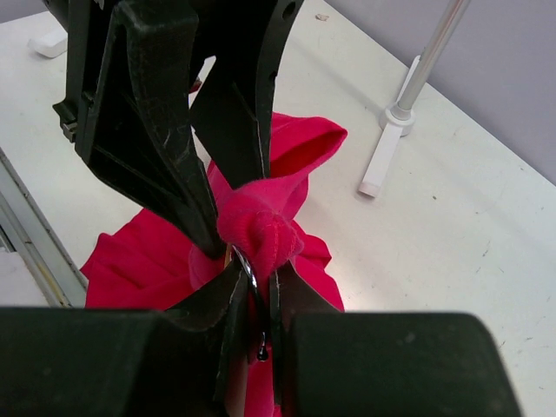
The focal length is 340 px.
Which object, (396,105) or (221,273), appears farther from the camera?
(396,105)

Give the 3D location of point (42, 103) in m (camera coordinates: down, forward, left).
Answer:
(-0.171, 0.523, 0.367)

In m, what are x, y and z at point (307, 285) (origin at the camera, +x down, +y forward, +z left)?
(0.021, 0.098, -0.008)

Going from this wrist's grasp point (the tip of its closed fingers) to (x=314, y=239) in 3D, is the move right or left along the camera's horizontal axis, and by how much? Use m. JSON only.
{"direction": "right", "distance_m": 0.056}

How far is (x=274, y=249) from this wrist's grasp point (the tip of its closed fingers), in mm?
47

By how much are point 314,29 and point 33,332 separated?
0.796m

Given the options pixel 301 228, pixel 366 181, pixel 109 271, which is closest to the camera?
pixel 109 271

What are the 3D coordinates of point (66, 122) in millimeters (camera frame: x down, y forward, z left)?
(-41, 149, 94)

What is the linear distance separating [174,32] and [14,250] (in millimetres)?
451

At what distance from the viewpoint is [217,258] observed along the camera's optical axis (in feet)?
0.590

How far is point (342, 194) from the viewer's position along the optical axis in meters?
0.528

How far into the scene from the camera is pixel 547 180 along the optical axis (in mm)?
609

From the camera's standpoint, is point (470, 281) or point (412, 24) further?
point (412, 24)

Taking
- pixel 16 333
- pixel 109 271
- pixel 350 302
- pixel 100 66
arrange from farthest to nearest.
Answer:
pixel 350 302
pixel 109 271
pixel 100 66
pixel 16 333

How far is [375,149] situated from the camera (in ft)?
1.823

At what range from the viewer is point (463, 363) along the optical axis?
32 millimetres

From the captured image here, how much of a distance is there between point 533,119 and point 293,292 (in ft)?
2.253

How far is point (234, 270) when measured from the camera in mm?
110

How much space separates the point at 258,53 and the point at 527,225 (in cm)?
59.3

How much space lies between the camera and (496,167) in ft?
1.982

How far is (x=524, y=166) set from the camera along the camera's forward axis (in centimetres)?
61.6

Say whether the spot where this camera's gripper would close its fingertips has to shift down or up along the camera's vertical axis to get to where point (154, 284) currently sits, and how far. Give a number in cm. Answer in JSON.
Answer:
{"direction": "down", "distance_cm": 6.7}

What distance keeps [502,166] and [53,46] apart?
804mm

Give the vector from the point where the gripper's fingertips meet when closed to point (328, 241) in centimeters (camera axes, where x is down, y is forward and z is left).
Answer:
(2.2, 33.6, -7.8)

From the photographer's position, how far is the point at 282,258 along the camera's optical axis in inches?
4.23

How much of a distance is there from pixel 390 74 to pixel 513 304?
1.542 feet
